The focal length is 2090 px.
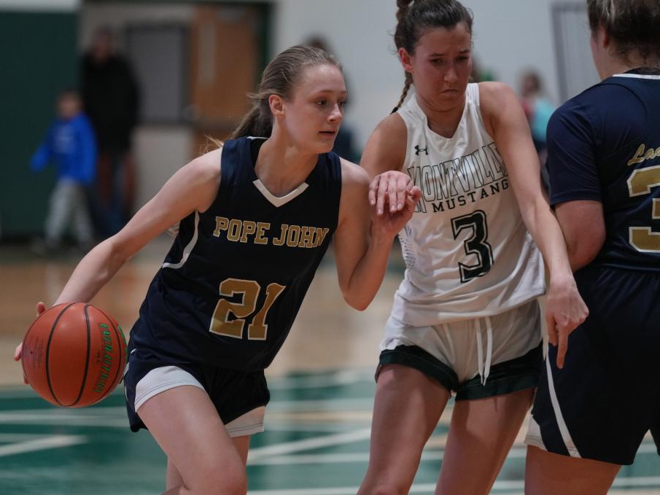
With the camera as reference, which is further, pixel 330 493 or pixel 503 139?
pixel 330 493

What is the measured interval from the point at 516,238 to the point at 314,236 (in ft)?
2.34

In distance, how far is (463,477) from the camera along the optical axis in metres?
6.48

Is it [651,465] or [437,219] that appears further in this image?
[651,465]

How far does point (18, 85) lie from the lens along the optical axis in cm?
2803

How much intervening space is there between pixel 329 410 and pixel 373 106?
17.1m

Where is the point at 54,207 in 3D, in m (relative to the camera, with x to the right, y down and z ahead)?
(-3.53, -0.51, 26.75)

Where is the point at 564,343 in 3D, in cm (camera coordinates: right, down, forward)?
(62, 26, 555)

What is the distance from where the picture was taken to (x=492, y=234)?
261 inches

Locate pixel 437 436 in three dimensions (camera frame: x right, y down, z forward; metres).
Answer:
(0.58, 1.02, 11.32)

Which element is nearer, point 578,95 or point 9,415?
point 578,95

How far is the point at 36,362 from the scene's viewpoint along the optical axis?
6.23m

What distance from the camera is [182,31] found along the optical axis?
32.4 m

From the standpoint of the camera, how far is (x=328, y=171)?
646 centimetres

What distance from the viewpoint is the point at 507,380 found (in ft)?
21.5

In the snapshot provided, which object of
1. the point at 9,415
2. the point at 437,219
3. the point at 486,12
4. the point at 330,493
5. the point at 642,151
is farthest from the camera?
the point at 486,12

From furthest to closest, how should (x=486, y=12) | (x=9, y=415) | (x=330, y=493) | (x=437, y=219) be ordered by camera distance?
(x=486, y=12) > (x=9, y=415) > (x=330, y=493) > (x=437, y=219)

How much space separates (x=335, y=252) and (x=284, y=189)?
45 centimetres

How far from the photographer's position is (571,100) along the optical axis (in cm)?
571

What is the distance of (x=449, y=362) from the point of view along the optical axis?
21.8ft

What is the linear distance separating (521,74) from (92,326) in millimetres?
20481

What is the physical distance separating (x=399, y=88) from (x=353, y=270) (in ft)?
71.9

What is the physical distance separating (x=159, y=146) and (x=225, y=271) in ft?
86.1
